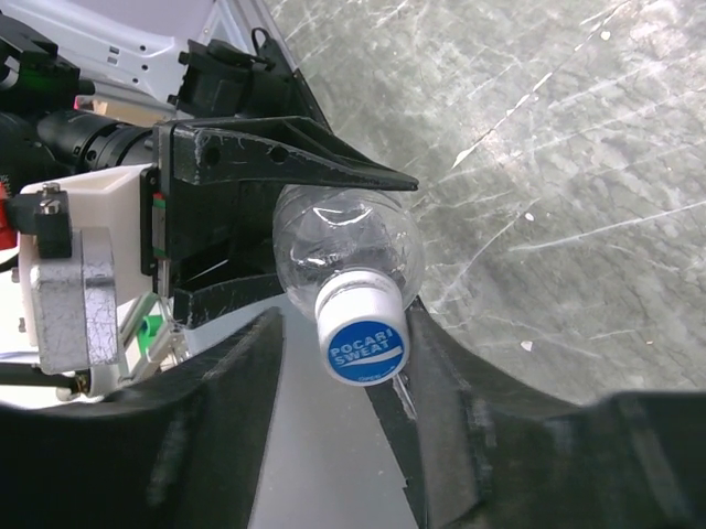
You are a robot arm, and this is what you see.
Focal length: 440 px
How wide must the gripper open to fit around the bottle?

Roughly 6.2 cm

